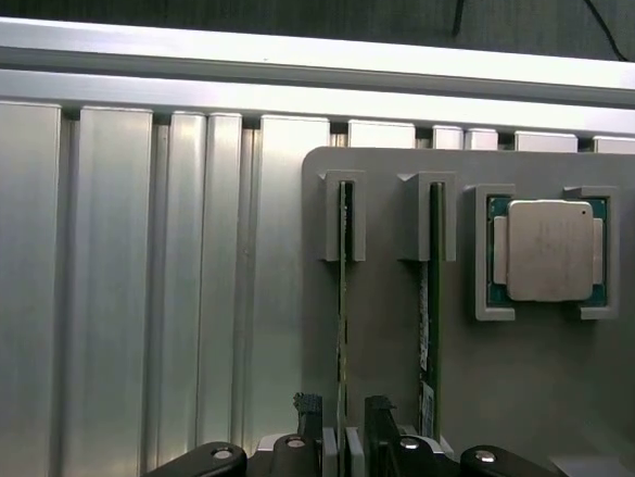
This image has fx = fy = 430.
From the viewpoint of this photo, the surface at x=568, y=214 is 7.1 inches away.
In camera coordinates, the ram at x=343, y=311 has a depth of 6.7 inches.
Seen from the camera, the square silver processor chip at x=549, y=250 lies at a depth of 7.0 inches.
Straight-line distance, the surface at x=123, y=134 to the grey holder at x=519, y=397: 8.4 inches.
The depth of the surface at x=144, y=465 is 7.4 inches.
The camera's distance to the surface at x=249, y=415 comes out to 7.5 inches.
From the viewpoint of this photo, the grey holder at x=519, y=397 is 7.5 inches away.
